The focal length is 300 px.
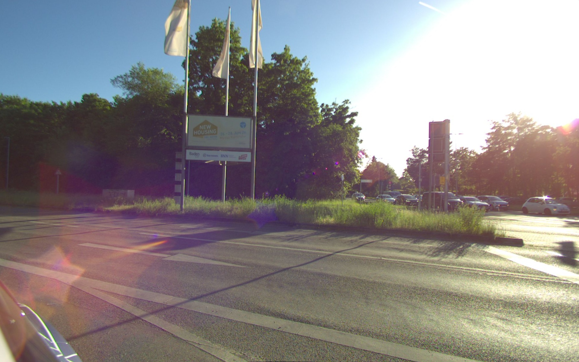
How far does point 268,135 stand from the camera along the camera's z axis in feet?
109

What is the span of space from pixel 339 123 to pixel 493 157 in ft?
182

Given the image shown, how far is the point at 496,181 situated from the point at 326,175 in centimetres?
6329

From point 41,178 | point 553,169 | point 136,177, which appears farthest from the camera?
point 553,169

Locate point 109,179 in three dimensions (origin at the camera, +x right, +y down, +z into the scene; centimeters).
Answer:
(-2258, 0, 3861)

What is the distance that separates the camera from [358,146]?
3616cm

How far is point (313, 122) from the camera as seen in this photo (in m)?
30.7

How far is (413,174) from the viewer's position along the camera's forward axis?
7130 centimetres

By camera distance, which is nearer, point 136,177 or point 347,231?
point 347,231

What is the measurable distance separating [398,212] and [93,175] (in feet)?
134

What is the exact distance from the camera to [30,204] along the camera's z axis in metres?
18.3

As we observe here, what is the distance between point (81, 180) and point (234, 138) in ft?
125

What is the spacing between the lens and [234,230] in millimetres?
9821

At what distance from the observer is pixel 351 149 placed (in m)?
33.0

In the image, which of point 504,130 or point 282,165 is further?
point 504,130

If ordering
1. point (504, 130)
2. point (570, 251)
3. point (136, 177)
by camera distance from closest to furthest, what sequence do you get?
point (570, 251), point (136, 177), point (504, 130)

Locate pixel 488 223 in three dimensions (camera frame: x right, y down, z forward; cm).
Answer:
(594, 125, 878)

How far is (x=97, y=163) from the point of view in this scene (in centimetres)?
4057

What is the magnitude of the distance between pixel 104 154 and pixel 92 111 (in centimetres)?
1675

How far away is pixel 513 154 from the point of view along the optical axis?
6669 cm

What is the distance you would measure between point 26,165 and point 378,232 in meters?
60.5

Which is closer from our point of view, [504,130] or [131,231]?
[131,231]

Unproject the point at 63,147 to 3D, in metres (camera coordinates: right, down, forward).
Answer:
(-30.31, -4.29, 41.10)
